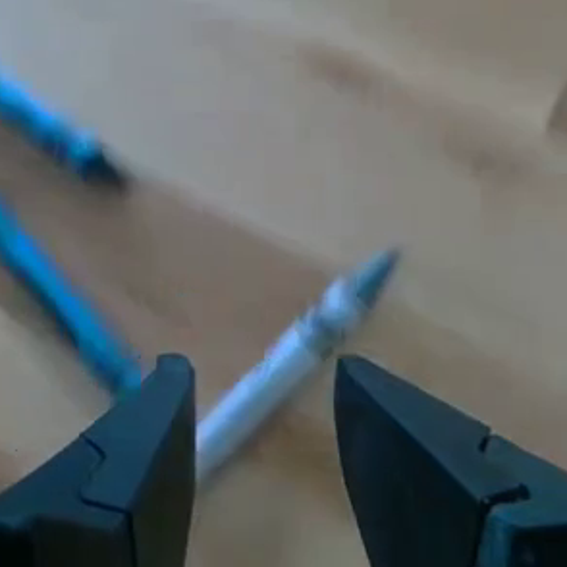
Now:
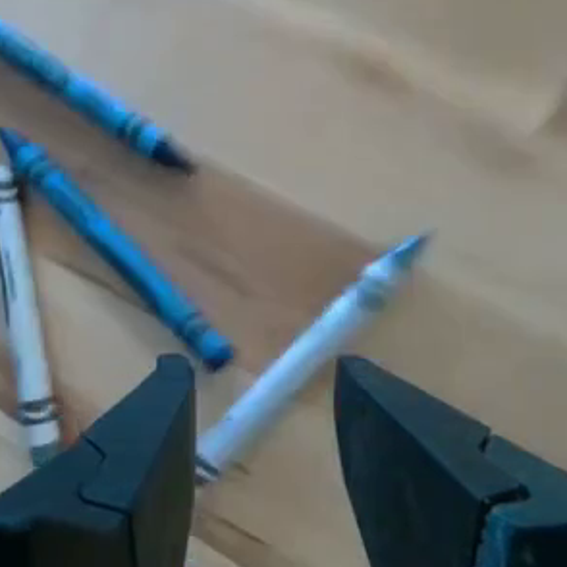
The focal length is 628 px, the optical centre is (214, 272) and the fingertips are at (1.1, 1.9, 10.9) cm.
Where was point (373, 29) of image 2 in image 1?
[343, 25]
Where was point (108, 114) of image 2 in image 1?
[38, 124]
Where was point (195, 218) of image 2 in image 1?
[129, 238]
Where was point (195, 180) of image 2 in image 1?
[132, 195]
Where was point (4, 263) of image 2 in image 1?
out of view
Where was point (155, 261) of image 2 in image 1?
[77, 286]
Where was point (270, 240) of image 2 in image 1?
[213, 261]
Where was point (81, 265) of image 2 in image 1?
[0, 291]
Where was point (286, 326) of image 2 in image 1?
[224, 364]
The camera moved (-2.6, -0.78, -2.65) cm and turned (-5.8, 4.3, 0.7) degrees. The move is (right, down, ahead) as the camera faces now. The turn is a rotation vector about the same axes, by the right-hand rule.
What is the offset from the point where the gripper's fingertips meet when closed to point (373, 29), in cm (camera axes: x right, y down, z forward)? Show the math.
Match in image 1: (343, 25)
Lens distortion: small
Corrected for the turn = (343, 25) rotated by (5.8, -4.3, -0.7) degrees = (296, -49)
Disparity in y = -49 − 29 = -78 px
Pixels from centre = -49 − 272 = -321 px
Depth = (focal length × move down − pixels from centre × move ahead) / disparity = (628 × (-0.78) − (-321) × (-2.65)) / (-78) = (-489.84 − 850.65) / (-78) = -1340.49 / (-78) = 17.2 cm
Right of the camera = (x − centre x) × depth / focal length = (373 − 214) × 17.2 / 628 = 4.4 cm
Down from the camera = (y − centre y) × depth / focal length = (29 − 272) × 17.2 / 628 = -6.7 cm
From the fingertips = (right, down, depth) − fingertips = (4.4, -6.7, 17.2) − (1.1, 1.9, 10.9) = (3.3, -8.6, 6.3) cm
Would closing now pinch that exact spot? no
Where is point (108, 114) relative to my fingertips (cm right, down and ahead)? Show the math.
Match in image 1: (38, 124)
Lens distortion: small
Corrected for the turn = (38, 124) rotated by (5.8, -4.3, -0.7) degrees = (-23, 53)
Disparity in x = -23 − 108 = -131 px
Pixels from centre = -23 − 214 = -237 px
Depth = (focal length × move right − pixels from centre × move ahead) / disparity = (628 × (-2.6) − (-237) × (-2.65)) / (-131) = (-1632.8 − 628.05) / (-131) = -2260.85 / (-131) = 17.3 cm
Right of the camera = (x − centre x) × depth / focal length = (108 − 214) × 17.3 / 628 = -2.9 cm
Down from the camera = (y − centre y) × depth / focal length = (114 − 272) × 17.3 / 628 = -4.4 cm
From the fingertips = (right, down, depth) − fingertips = (-2.9, -4.4, 17.3) − (1.1, 1.9, 10.9) = (-4.0, -6.3, 6.4) cm
Would closing now pinch that exact spot? no
